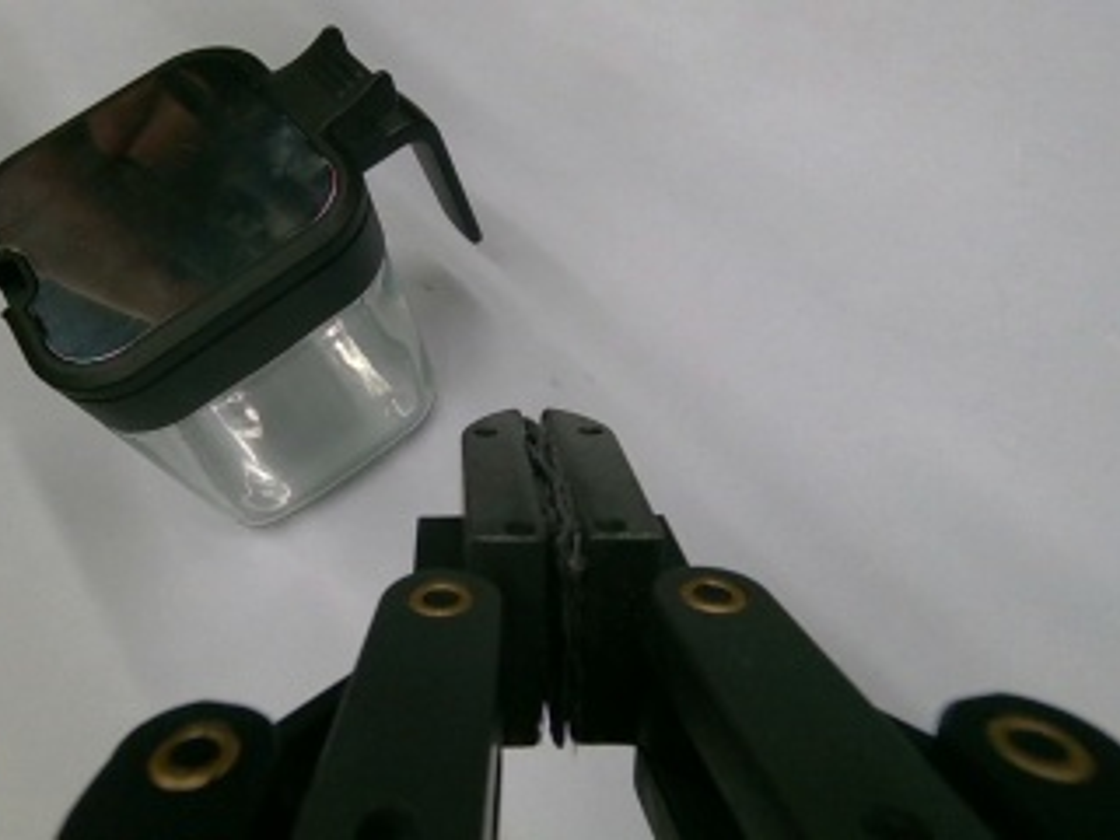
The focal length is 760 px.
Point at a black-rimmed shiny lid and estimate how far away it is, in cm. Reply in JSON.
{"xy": [173, 232], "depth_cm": 14.7}
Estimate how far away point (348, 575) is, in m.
0.204
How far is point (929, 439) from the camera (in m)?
0.196
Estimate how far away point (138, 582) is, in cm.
21.3
